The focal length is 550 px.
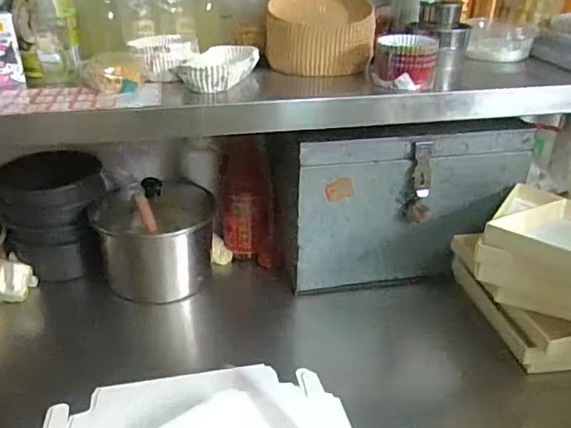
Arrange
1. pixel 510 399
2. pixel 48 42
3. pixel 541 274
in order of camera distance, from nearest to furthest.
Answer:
1. pixel 541 274
2. pixel 48 42
3. pixel 510 399

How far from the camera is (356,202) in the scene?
2.584ft

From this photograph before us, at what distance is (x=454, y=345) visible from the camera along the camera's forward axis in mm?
881

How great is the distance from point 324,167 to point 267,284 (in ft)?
0.97

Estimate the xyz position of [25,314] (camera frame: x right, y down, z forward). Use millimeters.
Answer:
(-409, 159, 837)

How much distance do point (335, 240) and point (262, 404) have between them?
29.9 cm

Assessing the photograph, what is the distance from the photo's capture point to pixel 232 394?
58.4 cm

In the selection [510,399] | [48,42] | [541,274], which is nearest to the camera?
[541,274]

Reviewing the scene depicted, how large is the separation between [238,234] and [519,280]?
428 millimetres

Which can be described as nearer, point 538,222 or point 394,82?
point 394,82

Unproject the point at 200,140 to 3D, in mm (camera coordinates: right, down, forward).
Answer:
(-138, -120, 886)

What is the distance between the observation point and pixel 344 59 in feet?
2.48

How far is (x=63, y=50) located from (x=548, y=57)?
2.268 ft

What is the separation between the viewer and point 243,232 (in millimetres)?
894

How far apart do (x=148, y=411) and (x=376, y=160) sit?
0.44 m

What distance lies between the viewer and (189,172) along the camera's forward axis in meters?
0.90

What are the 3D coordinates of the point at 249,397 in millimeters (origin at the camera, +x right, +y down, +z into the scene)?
(-38, 197, 582)

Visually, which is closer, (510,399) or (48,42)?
(48,42)

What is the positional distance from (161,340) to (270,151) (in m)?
0.35

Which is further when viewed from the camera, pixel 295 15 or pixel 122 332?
pixel 122 332

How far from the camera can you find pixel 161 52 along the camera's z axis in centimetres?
70.9

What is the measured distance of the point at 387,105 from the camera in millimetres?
706

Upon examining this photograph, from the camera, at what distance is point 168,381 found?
65.1 centimetres
